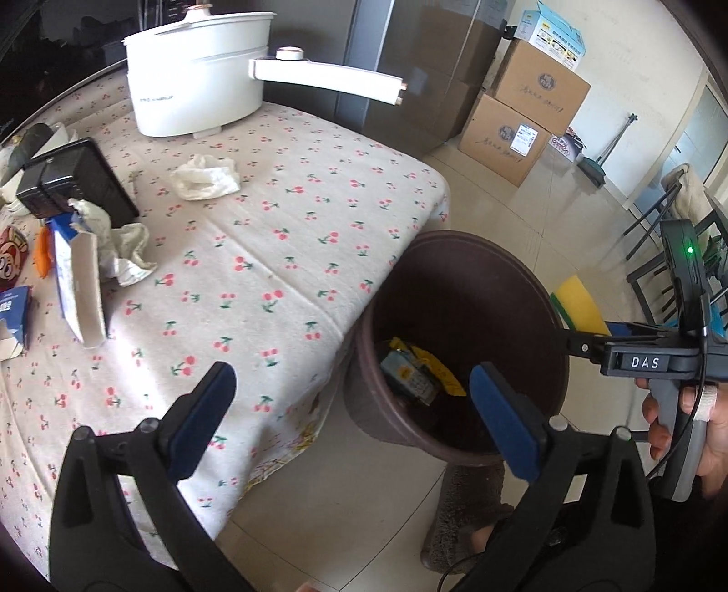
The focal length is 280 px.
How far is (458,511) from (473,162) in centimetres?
117.6

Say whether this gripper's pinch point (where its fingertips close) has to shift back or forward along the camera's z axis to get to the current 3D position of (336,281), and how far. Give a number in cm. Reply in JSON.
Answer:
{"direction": "forward", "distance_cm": 8.0}

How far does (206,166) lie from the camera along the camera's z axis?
24.2 cm

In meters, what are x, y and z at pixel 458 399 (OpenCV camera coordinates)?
(0.181, 0.192, 0.423)

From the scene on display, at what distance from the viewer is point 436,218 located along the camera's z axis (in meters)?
0.342

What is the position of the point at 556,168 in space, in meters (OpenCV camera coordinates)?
(1.368, -0.787, 1.379)

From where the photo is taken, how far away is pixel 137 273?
0.550ft

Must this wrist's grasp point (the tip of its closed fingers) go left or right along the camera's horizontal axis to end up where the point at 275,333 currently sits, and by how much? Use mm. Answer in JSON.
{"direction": "left", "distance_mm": 50}

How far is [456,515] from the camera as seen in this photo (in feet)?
1.030

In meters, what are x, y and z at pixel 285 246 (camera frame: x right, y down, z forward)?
(-0.055, -0.033, 0.223)

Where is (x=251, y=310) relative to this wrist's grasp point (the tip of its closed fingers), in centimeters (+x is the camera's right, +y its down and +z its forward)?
(-6.9, -1.8, 5.4)

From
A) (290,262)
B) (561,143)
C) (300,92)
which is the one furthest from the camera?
(561,143)

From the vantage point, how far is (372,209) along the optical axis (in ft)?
0.878

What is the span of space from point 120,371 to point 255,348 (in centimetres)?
11.4

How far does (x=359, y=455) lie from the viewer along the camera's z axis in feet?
1.386

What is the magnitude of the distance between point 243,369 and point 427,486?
448 millimetres

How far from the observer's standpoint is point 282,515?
33.9cm

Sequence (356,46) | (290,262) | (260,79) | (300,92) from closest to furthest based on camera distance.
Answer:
(290,262) → (260,79) → (356,46) → (300,92)

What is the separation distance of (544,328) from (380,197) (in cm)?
26.2

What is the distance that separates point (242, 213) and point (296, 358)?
14.7 cm

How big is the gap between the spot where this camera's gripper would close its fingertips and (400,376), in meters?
0.368

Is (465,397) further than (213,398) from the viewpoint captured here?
Yes

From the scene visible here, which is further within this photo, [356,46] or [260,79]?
[356,46]

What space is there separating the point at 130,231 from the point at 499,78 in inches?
48.30

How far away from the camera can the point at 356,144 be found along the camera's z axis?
34.3 centimetres

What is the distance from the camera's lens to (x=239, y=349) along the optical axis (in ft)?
0.552

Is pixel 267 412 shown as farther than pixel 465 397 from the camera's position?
No
